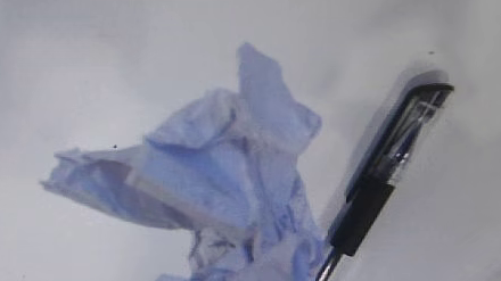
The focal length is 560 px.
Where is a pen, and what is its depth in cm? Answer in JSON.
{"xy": [370, 190], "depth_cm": 19.7}
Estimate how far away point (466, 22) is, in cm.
19.0
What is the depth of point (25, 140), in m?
0.20
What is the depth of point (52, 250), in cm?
20.7
